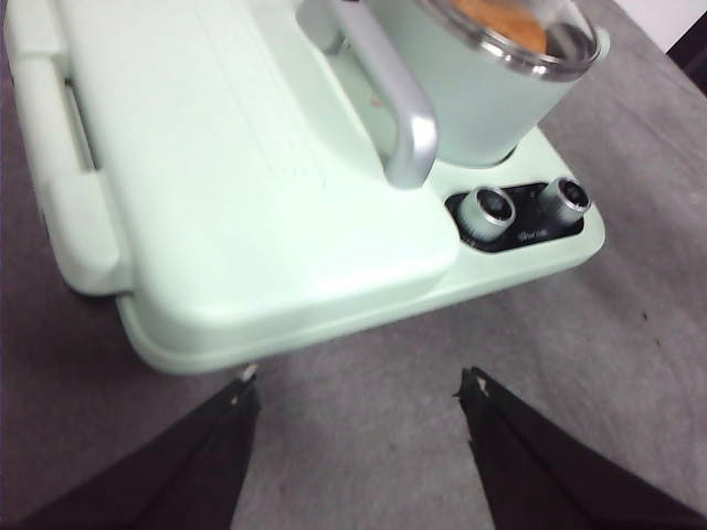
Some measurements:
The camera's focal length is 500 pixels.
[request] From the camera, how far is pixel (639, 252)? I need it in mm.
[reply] It's about 500 mm away.
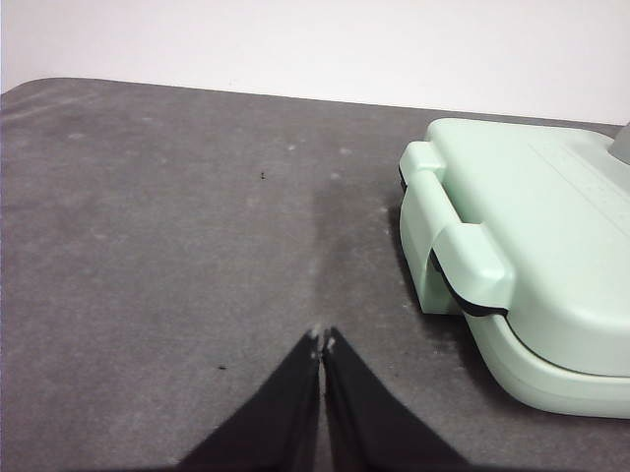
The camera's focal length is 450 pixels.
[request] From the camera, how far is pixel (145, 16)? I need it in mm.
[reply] It's about 624 mm away.
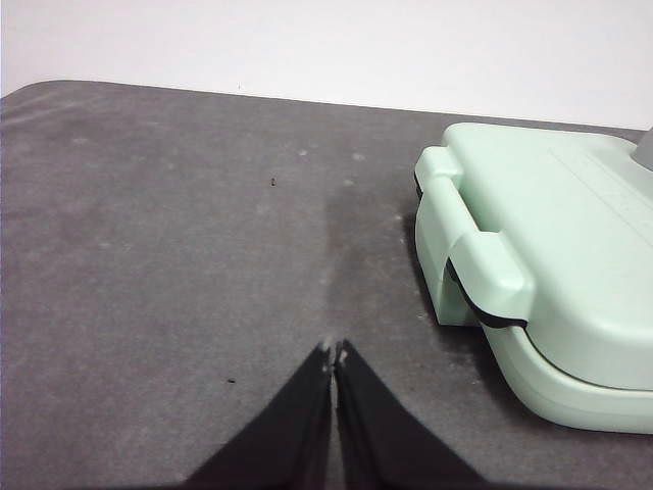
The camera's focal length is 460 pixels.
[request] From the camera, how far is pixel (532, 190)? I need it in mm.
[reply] It's about 288 mm away.
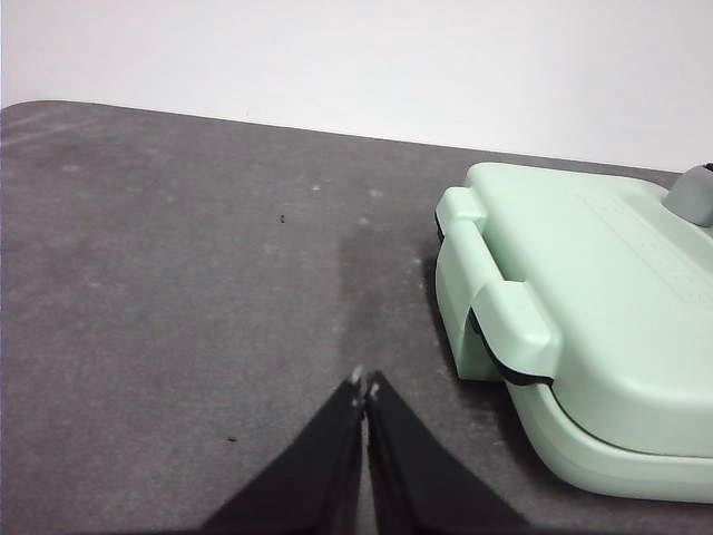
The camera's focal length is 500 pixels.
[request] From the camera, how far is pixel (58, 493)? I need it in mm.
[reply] It's about 218 mm away.
